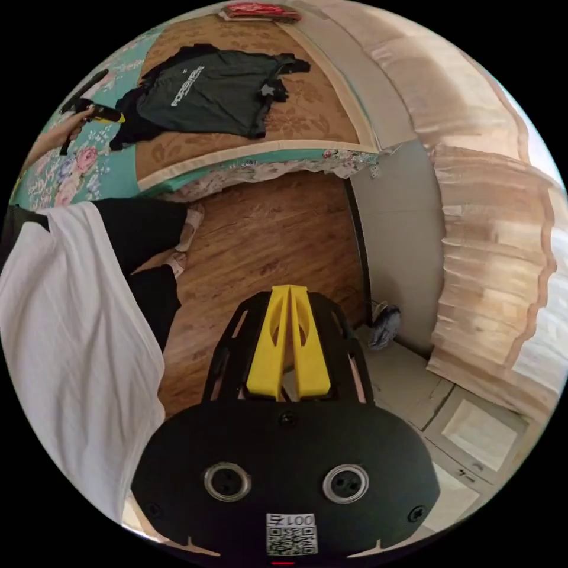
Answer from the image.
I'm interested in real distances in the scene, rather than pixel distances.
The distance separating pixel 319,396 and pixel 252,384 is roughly 0.03 m.
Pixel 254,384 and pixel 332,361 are 0.04 m apart.
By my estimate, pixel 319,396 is 0.06 m from the camera.
